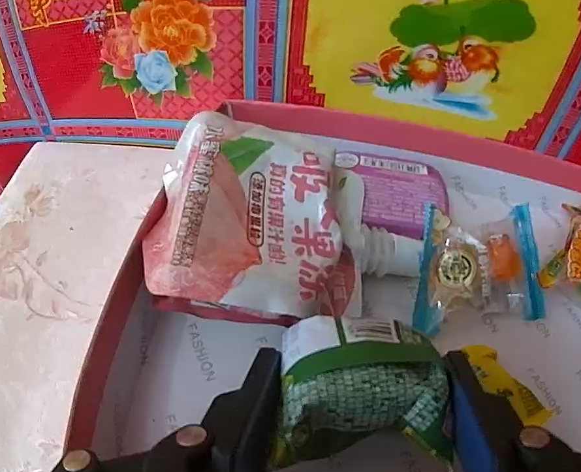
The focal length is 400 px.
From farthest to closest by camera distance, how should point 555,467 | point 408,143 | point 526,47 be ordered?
point 408,143 > point 526,47 > point 555,467

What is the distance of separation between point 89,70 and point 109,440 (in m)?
0.17

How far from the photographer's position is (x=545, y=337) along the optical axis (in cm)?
14.0

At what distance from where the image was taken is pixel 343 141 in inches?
7.49

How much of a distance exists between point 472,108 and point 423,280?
3.53 inches

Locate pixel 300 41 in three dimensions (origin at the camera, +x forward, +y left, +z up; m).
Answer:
(0.159, -0.002, 0.084)

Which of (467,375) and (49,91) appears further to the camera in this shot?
(49,91)

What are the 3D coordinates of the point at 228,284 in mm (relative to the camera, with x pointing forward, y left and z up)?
(114, 18, -14)

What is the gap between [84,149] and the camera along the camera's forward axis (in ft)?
0.70

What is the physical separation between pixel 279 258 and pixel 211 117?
58mm

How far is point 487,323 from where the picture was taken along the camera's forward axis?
0.14m

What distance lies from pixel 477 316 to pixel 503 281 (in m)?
0.02

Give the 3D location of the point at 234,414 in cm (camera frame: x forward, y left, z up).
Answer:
(8.3, 1.4, -4.0)

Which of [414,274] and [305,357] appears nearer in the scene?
[305,357]

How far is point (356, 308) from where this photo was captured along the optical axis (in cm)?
13.8

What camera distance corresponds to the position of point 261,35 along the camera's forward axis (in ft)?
0.52

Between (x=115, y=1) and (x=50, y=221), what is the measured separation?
4.30 inches

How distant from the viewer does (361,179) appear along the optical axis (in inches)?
6.54

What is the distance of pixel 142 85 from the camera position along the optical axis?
0.612ft

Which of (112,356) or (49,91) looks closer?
(112,356)

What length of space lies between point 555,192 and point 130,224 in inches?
8.64

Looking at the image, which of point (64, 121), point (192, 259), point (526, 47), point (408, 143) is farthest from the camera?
point (64, 121)

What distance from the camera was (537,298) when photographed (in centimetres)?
14.5
